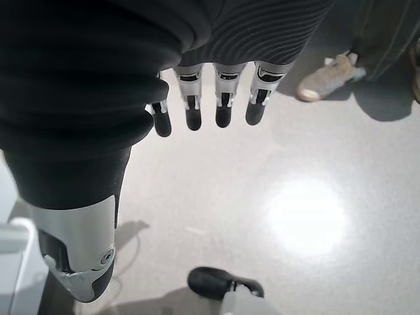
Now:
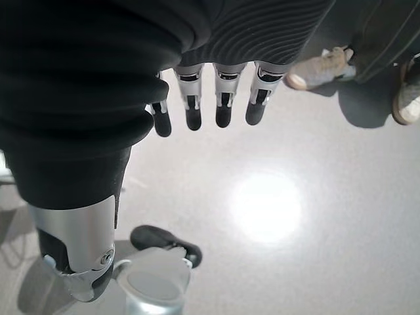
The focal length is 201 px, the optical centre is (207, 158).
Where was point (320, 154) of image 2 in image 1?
[355, 158]
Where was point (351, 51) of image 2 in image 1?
[355, 55]
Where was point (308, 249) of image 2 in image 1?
[373, 262]
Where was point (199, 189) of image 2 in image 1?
[242, 221]
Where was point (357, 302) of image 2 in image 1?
out of view
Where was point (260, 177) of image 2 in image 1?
[299, 195]
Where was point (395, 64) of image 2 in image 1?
[402, 52]
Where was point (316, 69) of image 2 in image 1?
[325, 80]
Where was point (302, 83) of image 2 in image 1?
[315, 95]
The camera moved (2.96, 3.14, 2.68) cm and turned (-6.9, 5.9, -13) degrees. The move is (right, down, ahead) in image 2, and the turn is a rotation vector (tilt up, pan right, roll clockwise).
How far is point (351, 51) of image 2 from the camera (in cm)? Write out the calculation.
Match in image 1: (355, 55)
Lens distortion: small
With the camera's turn undone = (355, 55) rotated by (6.9, -5.9, 13) degrees = (354, 66)
Disparity in y = 66 - 51 = 15 px
Pixels from centre = 66 - 158 = -92 px
Depth = (focal length * move down - pixels from centre * move ahead) / disparity = (201 * 3.14 - (-92) * 2.68) / 15 = (631.14 - (-246.56)) / 15 = 877.7 / 15 = 58.5 cm
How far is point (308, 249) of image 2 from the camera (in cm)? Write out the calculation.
Match in image 1: (373, 262)
Lens distortion: small
With the camera's turn undone = (373, 262) rotated by (6.9, -5.9, 13) degrees = (312, 255)
Disparity in y = 255 - 249 = 6 px, too small to triangulate
Depth by eye ≈ 58.2 cm
